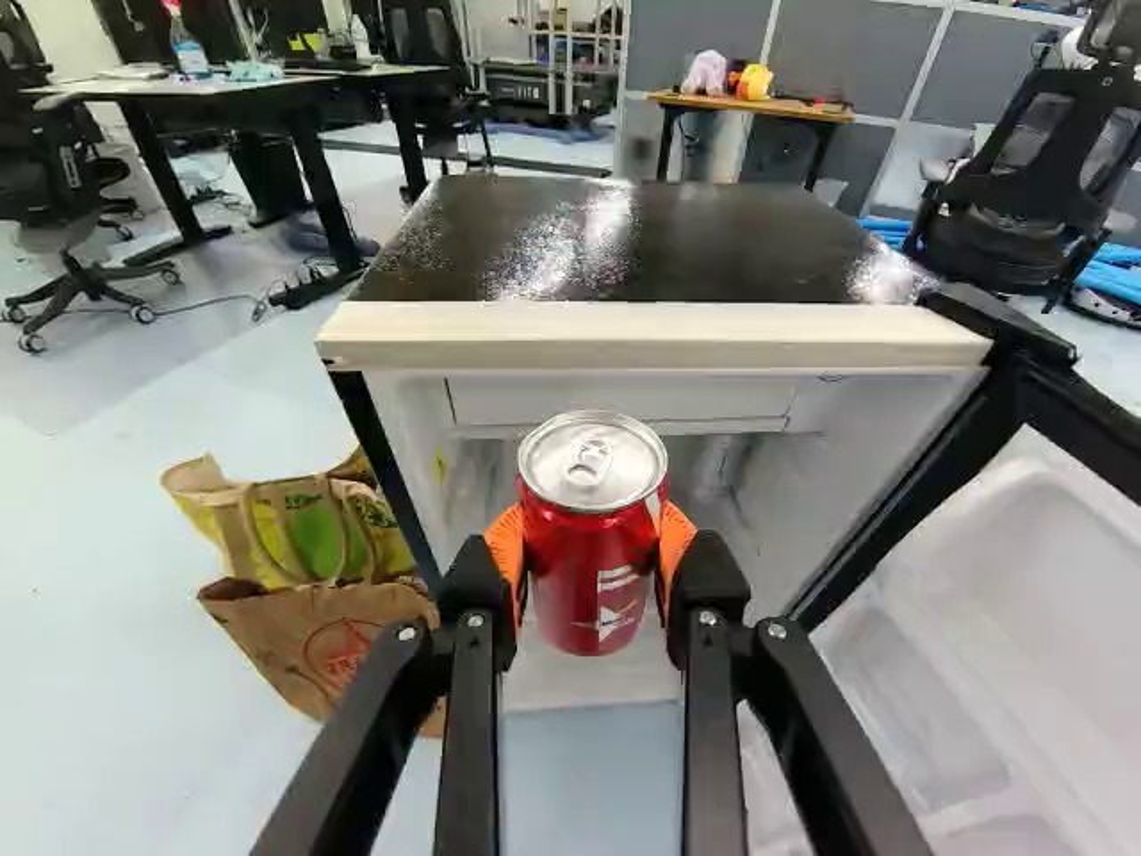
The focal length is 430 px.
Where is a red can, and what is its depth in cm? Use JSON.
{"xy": [589, 591], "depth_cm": 18.5}
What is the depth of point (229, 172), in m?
3.426
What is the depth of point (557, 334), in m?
0.258
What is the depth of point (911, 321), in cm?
29.5
